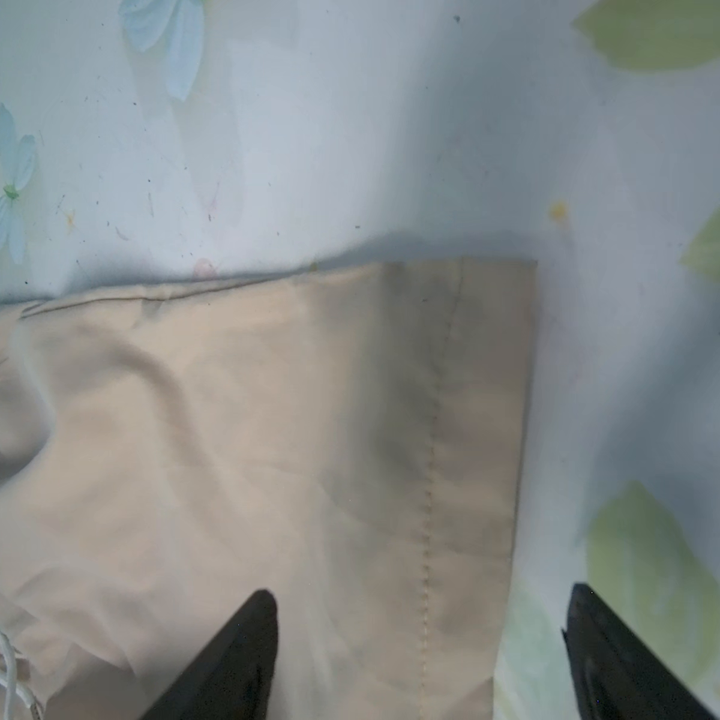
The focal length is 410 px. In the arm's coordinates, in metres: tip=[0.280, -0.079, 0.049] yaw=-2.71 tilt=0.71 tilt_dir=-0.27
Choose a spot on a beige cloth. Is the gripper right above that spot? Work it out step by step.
Beige cloth: at (211, 441)
Spot straight below the gripper: (471, 549)
Error right in the image ≈ -0.127 m
Error up in the image ≈ 0.019 m
Image right, in the arm's axes = (cos(yaw), sin(yaw)) = (cos(-2.71), sin(-2.71)) = (-0.908, -0.418)
Image up, in the arm's axes = (-sin(yaw), cos(yaw)) = (0.418, -0.908)
Move = error right × image right + error up × image up = -0.127 × (-0.908, -0.418) + 0.019 × (0.418, -0.908) = (0.123, 0.036) m
New position = tip + move = (0.280, -0.079) + (0.123, 0.036) = (0.403, -0.043) m
Length of the move = √(0.123² + 0.036²) = 0.128 m
Lined up (within 0.02 m)? 0.128 ≥ 0.02, so no
